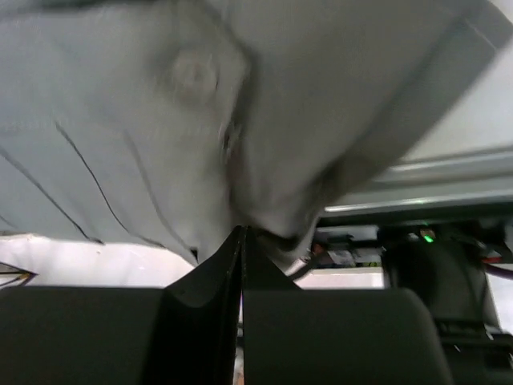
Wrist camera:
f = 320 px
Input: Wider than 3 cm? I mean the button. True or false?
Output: False
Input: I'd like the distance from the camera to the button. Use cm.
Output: 12.4 cm
